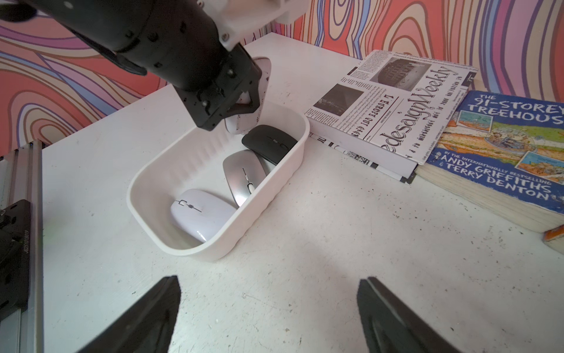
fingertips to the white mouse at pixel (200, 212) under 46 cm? yes
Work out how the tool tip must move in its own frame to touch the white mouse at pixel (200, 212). 9.9 cm left; 7.3 cm down; 15.6 cm forward
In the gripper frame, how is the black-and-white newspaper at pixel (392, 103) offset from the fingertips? 19.2 cm right; 4.3 cm up; 27.4 cm forward
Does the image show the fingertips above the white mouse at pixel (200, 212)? no
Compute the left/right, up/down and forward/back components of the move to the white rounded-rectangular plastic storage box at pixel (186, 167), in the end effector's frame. 14.9 cm left; 5.1 cm down; 24.5 cm forward
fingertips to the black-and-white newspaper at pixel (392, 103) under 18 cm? no
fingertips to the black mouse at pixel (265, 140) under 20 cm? no
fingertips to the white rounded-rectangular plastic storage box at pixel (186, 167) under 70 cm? yes
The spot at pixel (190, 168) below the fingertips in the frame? no
